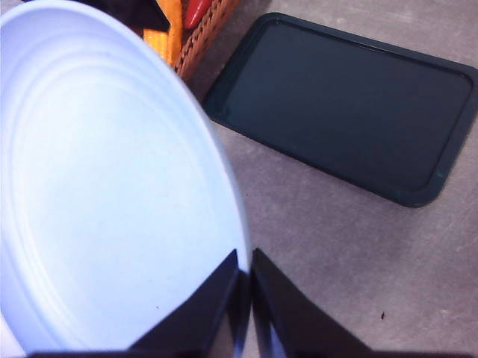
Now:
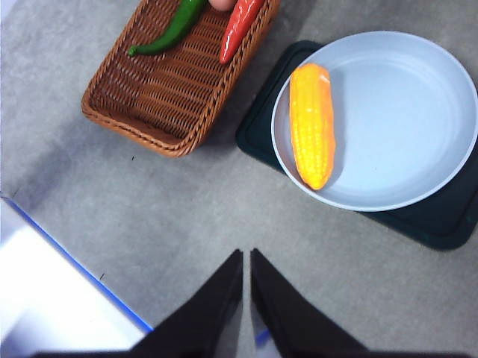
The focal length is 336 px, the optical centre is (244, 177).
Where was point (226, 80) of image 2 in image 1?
[195, 39]
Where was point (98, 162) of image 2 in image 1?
hidden
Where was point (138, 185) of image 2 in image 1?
hidden
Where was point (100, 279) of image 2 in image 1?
hidden
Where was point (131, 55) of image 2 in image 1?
hidden
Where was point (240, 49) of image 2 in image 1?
[210, 10]
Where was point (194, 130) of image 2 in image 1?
hidden
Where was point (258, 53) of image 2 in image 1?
[227, 24]
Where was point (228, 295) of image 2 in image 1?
on the gripper
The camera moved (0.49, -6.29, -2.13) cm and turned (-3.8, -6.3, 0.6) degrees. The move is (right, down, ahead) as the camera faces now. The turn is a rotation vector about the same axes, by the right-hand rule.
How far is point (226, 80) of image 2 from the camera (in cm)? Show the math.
In image 1: (195, 39)
Lens distortion: small
Corrected for the turn = (195, 39) rotated by (3.8, 6.3, -0.6) degrees = (230, 14)
Disparity in y = 14 - 80 = -66 px
Pixels from centre = 14 - 177 = -163 px
Depth = (focal length × move down - pixels from centre × move ahead) / disparity = (336 × (-6.29) - (-163) × (-2.13)) / (-66) = (-2113.44 - 347.19) / (-66) = -2460.63 / (-66) = 37.3 cm
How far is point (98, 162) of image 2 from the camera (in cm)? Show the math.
In image 1: hidden, so can't triangulate
Estimated depth ≈ 48.1 cm
